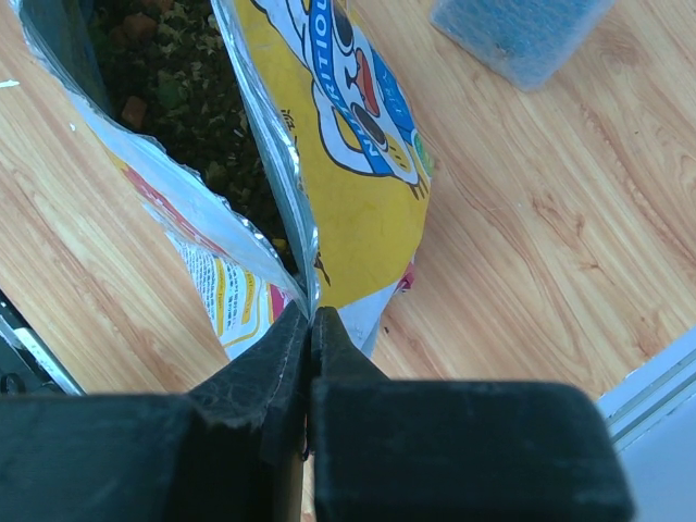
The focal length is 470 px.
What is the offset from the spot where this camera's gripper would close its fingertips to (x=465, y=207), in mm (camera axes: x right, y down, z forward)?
(116, -65, 269)

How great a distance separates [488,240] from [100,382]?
0.37 m

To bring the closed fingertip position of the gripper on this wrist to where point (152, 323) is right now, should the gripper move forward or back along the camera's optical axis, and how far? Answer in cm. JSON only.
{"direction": "forward", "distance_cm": 25.5}

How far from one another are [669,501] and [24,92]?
0.67 meters

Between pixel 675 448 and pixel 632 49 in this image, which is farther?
pixel 675 448

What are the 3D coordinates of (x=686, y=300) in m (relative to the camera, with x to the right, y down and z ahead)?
(0.311, 0.036, 0.436)

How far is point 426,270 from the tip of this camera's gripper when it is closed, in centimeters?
28.2

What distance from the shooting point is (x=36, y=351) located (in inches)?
15.73

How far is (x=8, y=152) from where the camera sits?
15.30 inches

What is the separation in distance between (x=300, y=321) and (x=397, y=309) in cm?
29.7

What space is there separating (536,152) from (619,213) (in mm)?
94

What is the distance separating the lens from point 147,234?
1.313ft

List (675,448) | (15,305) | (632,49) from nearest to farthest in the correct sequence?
(15,305), (632,49), (675,448)

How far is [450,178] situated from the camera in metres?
0.42

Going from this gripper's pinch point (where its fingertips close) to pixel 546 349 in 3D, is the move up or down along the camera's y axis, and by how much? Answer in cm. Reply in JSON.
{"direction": "down", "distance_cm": 6.3}

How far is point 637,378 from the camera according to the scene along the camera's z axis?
0.45 meters

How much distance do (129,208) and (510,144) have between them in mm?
339

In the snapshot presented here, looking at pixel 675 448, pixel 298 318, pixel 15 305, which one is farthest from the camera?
pixel 675 448

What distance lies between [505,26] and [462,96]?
0.234 feet

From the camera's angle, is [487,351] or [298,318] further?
[487,351]

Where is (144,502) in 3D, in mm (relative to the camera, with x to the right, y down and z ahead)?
(-14, 16, 31)

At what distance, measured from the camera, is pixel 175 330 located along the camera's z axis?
40.6 cm

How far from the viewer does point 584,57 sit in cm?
41.8

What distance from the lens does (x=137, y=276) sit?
40.1 centimetres

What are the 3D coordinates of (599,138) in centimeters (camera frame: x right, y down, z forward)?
(22.5, -11.0, 42.3)

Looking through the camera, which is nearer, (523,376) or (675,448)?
(523,376)

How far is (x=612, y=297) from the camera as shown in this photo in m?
0.43
